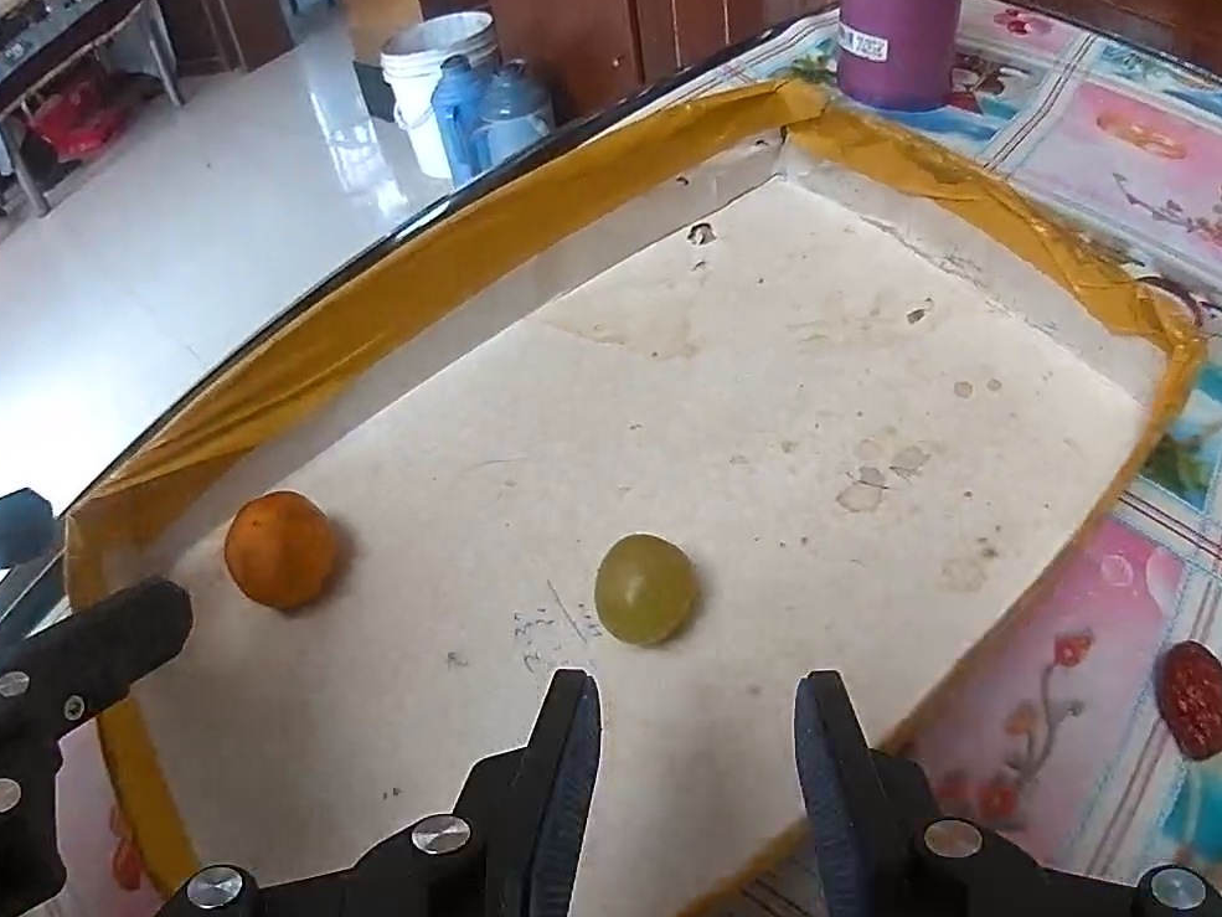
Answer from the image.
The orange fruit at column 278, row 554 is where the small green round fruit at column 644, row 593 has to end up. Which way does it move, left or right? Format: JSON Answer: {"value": "left"}
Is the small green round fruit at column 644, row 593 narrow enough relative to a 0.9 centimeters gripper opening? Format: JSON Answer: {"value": false}
